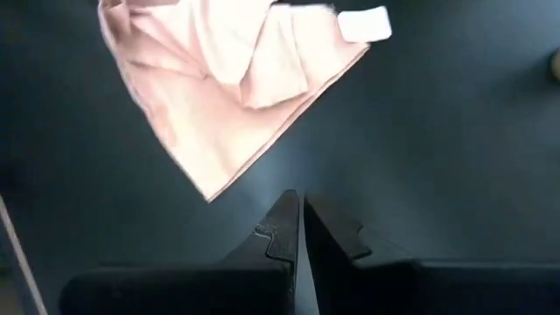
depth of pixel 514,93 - 269 millimetres
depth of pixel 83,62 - 339 millimetres
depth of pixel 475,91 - 275 millimetres
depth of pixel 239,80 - 277 millimetres
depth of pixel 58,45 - 347 millimetres
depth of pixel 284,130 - 297 millimetres
